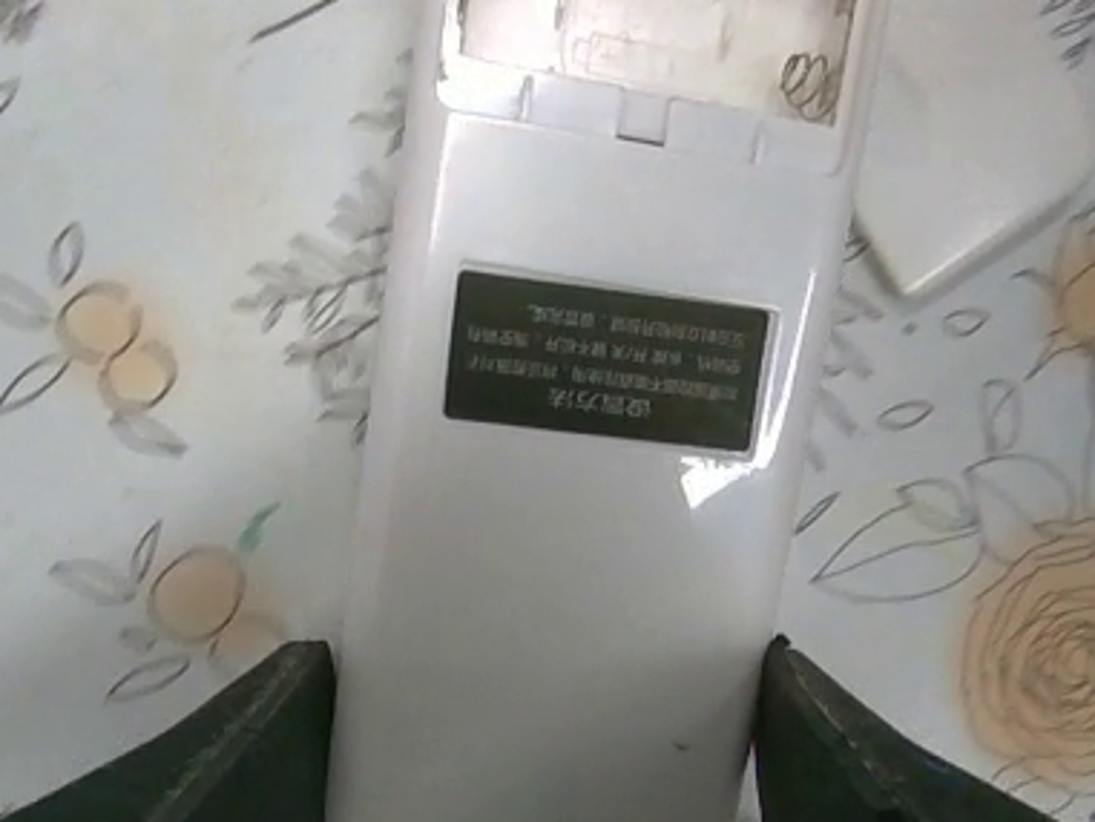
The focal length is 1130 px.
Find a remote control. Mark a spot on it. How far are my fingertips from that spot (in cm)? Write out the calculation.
Where the fingertips would meet: at (544, 673), depth ≈ 14.9 cm
Remote control: at (607, 268), depth ≈ 13.4 cm
Ahead = object depth - fingertip depth = 13.4 - 14.9 = -1.5 cm
Right of the fingertips ≈ 0.8 cm
Down from the fingertips ≈ -5.0 cm
Straight-line distance = sqrt(ahead^2 + right^2 + down^2) = sqrt((-1.5)^2 + 0.8^2 + (-5.0)^2) = 5.3 cm
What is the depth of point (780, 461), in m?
0.141
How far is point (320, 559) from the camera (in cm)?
14.9
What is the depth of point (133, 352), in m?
0.142
